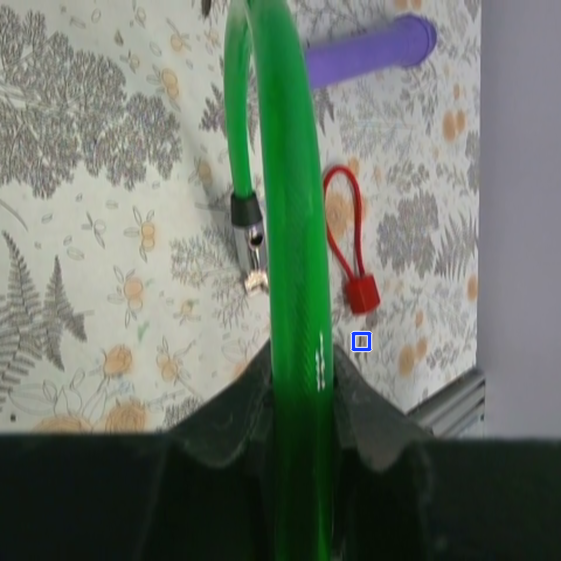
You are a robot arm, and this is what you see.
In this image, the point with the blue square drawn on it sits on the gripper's right.
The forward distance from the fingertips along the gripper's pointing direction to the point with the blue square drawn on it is 20.4cm.
